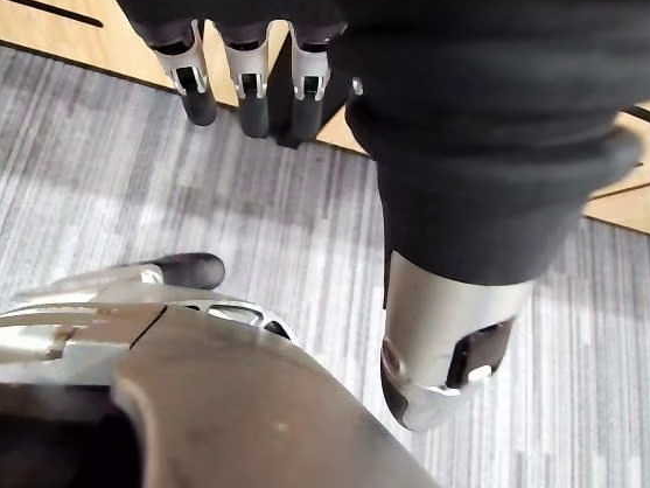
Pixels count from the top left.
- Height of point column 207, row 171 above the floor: 0.000 m
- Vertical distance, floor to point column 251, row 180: 0.000 m
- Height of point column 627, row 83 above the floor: 0.626 m
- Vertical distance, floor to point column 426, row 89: 0.614 m
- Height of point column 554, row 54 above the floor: 0.626 m
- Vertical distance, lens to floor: 0.656 m
